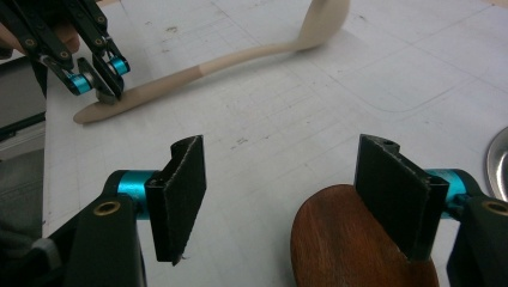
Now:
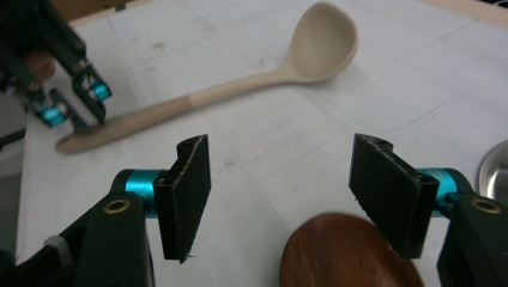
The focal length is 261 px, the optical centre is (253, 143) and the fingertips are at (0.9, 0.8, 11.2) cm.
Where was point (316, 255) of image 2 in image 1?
[327, 223]
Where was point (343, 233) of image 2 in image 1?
[353, 204]
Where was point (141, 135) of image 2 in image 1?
[158, 105]
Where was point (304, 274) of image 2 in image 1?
[315, 240]
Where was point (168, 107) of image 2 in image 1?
[180, 76]
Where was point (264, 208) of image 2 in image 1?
[275, 182]
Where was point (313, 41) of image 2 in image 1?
[326, 16]
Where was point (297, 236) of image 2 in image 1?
[309, 204]
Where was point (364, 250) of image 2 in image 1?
[374, 228]
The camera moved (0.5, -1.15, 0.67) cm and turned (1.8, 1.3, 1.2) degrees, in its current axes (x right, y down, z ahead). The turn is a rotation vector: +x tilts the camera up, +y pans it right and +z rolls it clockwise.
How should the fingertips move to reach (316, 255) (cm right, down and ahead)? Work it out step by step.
Match in image 1: (327, 223)
Lens distortion: small
With the camera's turn undone = (327, 223) rotated by (-1.8, -1.3, -1.2) degrees = (323, 230)
Disparity in y = 230 - 255 = -25 px
Pixels from centre = 230 - 143 = 87 px
Depth = (focal length × move down - pixels from centre × move ahead) / disparity = (261 × (-1.15) - 87 × 0.67) / (-25) = (-300.15 - 58.29) / (-25) = -358.44 / (-25) = 14.3 cm
Right of the camera = (x - centre x) × depth / focal length = (316 - 253) × 14.3 / 261 = 3.5 cm
Down from the camera = (y - centre y) × depth / focal length = (255 - 143) × 14.3 / 261 = 6.1 cm
From the fingertips = (right, down, depth) - fingertips = (3.5, 6.1, 14.3) - (0.9, 0.8, 11.2) = (2.6, 5.3, 3.1) cm
Between the fingers? no
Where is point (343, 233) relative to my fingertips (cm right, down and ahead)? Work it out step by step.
Match in image 1: (353, 204)
Lens distortion: small
With the camera's turn undone = (353, 204) rotated by (-1.8, -1.3, -1.2) degrees = (348, 210)
Disparity in y = 210 - 233 = -23 px
Pixels from centre = 210 - 143 = 67 px
Depth = (focal length × move down - pixels from centre × move ahead) / disparity = (261 × (-1.15) - 67 × 0.67) / (-23) = (-300.15 - 44.89) / (-23) = -345.04 / (-23) = 15.0 cm
Right of the camera = (x - centre x) × depth / focal length = (343 - 253) × 15.0 / 261 = 5.2 cm
Down from the camera = (y - centre y) × depth / focal length = (233 - 143) × 15.0 / 261 = 5.2 cm
From the fingertips = (right, down, depth) - fingertips = (5.2, 5.2, 15.0) - (0.9, 0.8, 11.2) = (4.3, 4.4, 3.8) cm
Between the fingers? no
